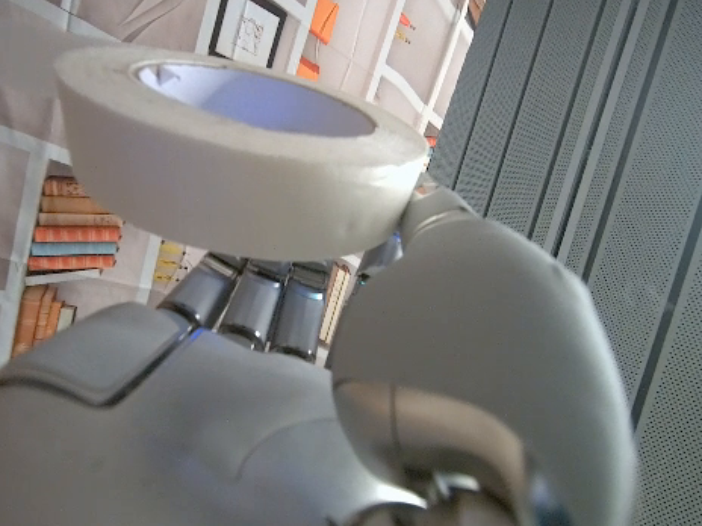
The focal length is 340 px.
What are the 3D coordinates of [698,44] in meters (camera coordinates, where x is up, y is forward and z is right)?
(0.573, 1.118, 0.973)

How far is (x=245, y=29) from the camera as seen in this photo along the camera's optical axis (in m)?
0.51

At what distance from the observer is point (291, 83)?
14.5cm

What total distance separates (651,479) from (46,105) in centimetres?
144.3

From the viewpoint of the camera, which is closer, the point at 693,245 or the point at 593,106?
the point at 693,245

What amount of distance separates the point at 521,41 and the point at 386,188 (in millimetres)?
1843

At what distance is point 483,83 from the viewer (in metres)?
1.68

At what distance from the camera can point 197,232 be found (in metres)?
0.07

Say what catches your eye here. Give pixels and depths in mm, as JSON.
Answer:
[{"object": "cream tape roll", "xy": [223, 135], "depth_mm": 69}]

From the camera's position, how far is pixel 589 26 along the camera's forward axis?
1.35 m

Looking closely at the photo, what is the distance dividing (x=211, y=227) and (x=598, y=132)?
1471mm

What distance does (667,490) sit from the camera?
3.033 feet

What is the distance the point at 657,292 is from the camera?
1017mm

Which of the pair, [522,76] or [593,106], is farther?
[522,76]

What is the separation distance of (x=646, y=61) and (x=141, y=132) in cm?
156.3

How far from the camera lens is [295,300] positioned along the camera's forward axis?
0.13 meters

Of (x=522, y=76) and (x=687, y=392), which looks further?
(x=522, y=76)

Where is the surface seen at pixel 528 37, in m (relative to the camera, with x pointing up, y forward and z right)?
(0.870, 1.544, 0.725)
